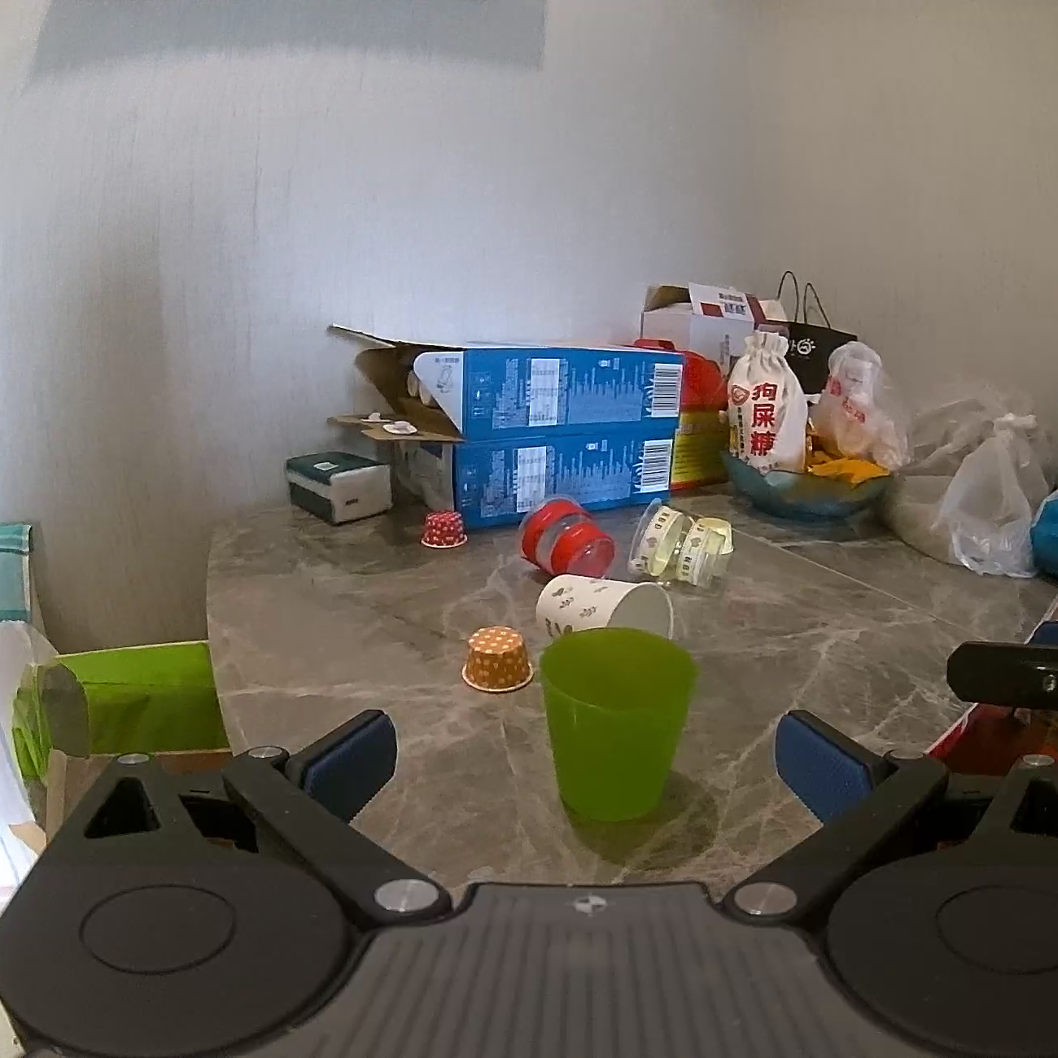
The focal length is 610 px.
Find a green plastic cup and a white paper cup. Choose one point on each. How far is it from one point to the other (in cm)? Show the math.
Green plastic cup: pixel (617, 719), depth ≈ 25.8 cm
White paper cup: pixel (601, 607), depth ≈ 39.1 cm
Gap in the image plane ≈ 4.1 cm
Depth gap = 39.1 - 25.8 = 13.3 cm
Straight-line distance = √(gap in the image plane² + depth gap²) = √(4.1² + 13.3²) = 13.9 cm
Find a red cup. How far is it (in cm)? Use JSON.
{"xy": [569, 540], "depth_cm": 52.6}
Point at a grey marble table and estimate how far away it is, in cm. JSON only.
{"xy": [390, 602], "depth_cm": 51.2}
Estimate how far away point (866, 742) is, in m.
0.353
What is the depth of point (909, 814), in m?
0.074
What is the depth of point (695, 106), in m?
0.898
